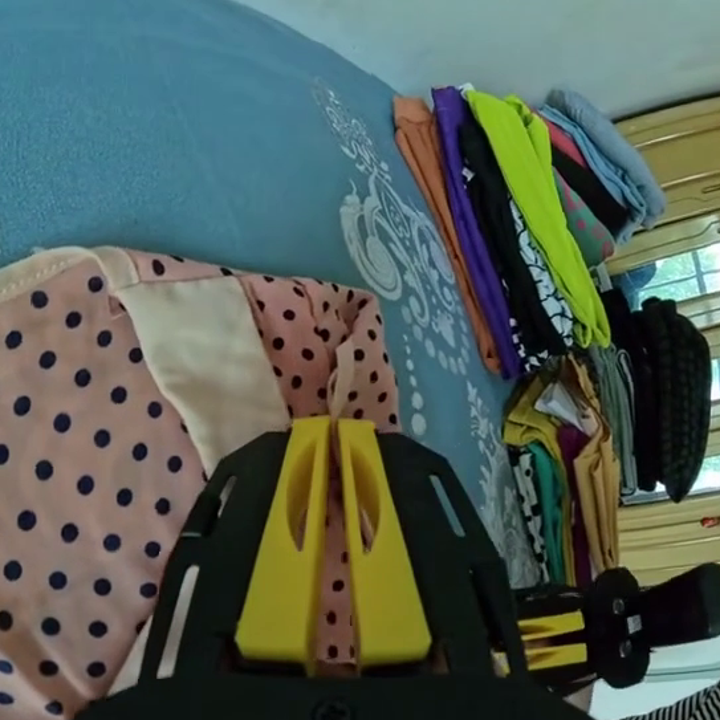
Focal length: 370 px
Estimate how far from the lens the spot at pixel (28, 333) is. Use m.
Roughly 0.124 m.
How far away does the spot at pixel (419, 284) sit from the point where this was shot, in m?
Roughly 0.474 m.
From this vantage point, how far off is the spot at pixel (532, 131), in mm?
Roughly 536 mm.
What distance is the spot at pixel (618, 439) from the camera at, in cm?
Roughly 87.7 cm.
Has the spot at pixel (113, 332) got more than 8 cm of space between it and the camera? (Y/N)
Y.
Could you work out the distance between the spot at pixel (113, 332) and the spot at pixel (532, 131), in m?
Roughly 0.665 m.
